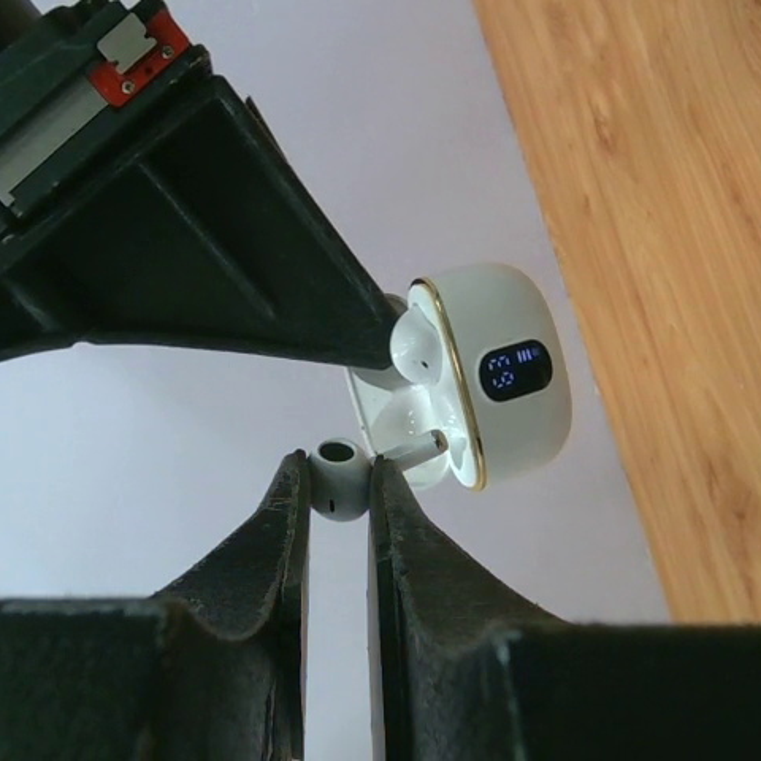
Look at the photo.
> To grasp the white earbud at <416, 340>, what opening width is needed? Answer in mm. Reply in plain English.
Maybe 13 mm.
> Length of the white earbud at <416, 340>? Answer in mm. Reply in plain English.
I'd guess 18 mm.
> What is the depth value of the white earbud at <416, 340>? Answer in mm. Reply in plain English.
163 mm, roughly.
